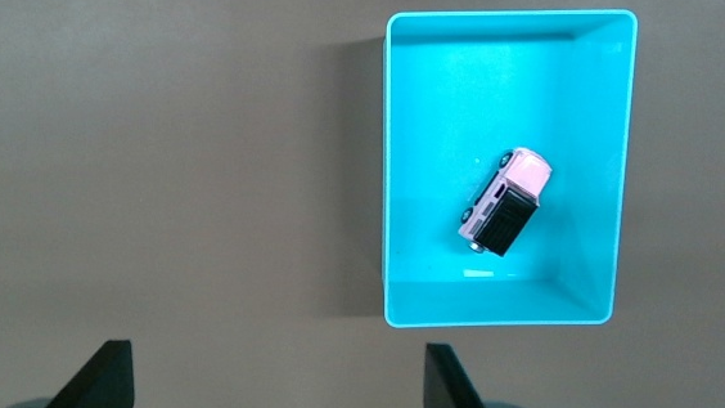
Query: Laying a cloth over one half of the frame, left or right, which half leaves the turquoise bin near column 481, row 84 uncovered?
Result: Left
Query: Suppose two grippers wait at opposite side edges of the image. Which one, left or right, has the shorter reach to the car?
Result: Right
